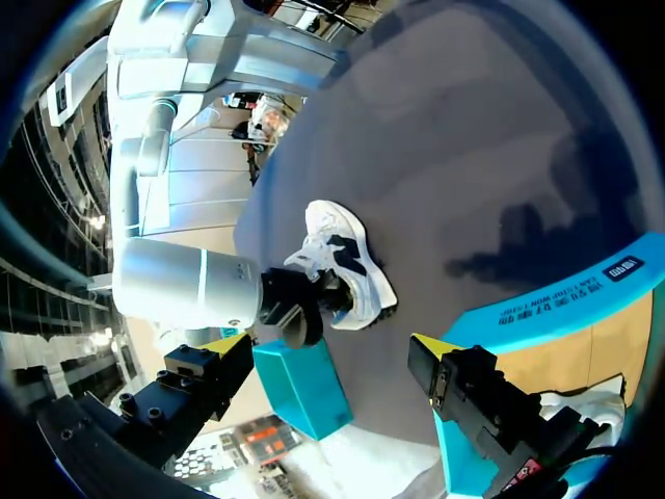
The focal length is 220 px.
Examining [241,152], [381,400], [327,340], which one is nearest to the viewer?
[381,400]

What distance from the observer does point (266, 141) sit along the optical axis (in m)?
2.344

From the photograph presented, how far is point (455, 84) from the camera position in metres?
0.231

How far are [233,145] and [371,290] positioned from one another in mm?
3119

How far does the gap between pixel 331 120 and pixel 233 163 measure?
2.642m

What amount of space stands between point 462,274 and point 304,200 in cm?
44.2

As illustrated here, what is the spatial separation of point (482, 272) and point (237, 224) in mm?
1146

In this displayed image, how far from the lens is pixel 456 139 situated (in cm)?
26.2

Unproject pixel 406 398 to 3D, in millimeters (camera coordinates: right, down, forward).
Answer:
(167, 317, 387)

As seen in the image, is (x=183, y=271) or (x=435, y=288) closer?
(x=183, y=271)

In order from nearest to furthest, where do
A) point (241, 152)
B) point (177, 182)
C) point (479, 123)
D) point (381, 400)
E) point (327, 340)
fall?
point (479, 123)
point (381, 400)
point (327, 340)
point (177, 182)
point (241, 152)

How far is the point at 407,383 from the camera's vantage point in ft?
1.265

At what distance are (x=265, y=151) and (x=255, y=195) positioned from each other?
6.566 ft

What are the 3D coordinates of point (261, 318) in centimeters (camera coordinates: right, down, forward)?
(-9.7, 8.9, 28.8)

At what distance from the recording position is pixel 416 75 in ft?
0.911

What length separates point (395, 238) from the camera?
1.257 feet

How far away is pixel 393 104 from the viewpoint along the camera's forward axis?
13.06 inches

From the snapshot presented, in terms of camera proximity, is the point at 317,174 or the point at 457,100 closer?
the point at 457,100

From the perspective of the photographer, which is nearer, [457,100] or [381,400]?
[457,100]

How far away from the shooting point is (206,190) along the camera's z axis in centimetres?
226.9

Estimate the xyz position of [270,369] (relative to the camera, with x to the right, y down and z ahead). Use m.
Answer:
(-0.249, 0.476, 0.799)

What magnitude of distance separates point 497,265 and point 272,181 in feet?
2.338

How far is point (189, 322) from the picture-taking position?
0.690 feet
